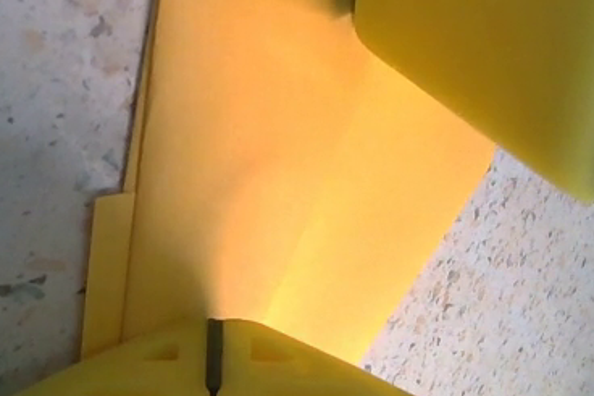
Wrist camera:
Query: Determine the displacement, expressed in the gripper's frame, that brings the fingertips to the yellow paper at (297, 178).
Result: Right: 0.013 m / up: 0.021 m / forward: 0.016 m.
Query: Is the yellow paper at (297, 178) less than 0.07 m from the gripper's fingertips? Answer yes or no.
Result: Yes.
